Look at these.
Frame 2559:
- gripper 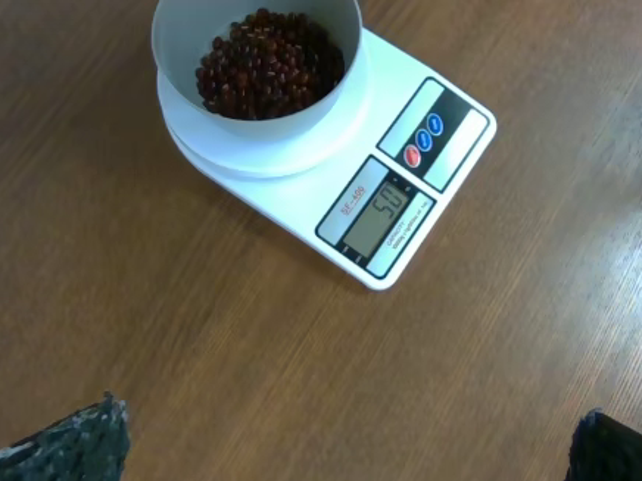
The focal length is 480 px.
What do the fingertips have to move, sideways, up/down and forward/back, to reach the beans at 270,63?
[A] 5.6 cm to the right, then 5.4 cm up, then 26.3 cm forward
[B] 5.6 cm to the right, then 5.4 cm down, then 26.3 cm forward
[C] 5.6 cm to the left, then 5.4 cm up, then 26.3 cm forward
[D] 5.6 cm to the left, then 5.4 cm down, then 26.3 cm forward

[C] 5.6 cm to the left, then 5.4 cm up, then 26.3 cm forward

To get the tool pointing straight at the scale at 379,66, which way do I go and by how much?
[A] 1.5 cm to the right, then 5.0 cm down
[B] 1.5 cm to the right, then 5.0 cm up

[B] 1.5 cm to the right, then 5.0 cm up

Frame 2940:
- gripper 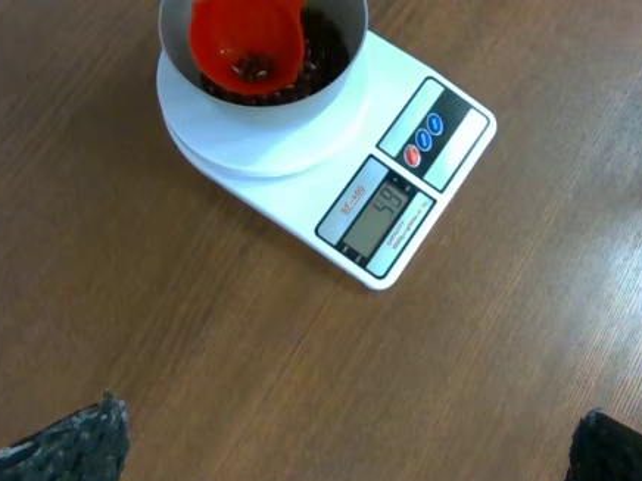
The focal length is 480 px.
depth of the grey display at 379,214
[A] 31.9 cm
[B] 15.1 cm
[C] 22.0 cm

[A] 31.9 cm

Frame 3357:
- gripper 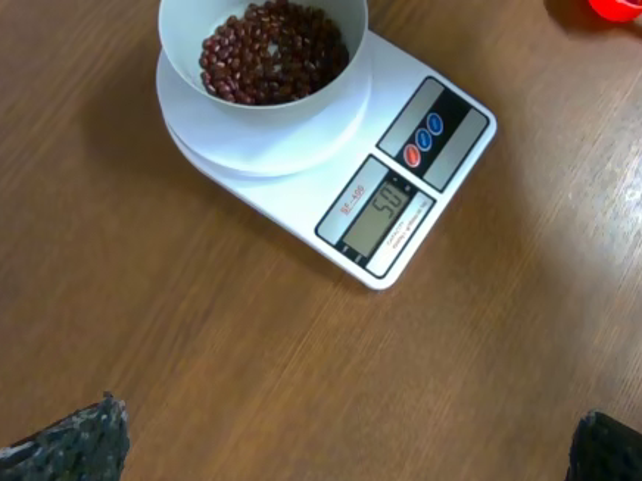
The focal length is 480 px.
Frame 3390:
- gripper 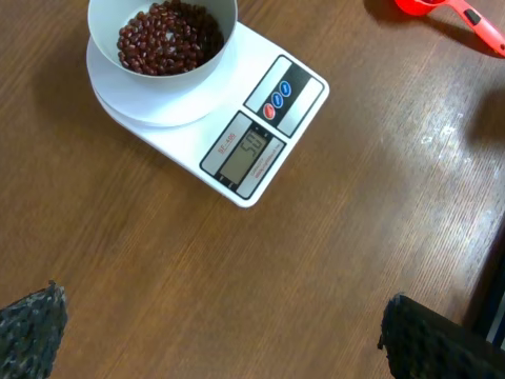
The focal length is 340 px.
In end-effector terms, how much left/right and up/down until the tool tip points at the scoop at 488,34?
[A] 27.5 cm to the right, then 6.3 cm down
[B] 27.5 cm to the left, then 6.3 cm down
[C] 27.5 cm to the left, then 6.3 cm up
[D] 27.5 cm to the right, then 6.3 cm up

[D] 27.5 cm to the right, then 6.3 cm up

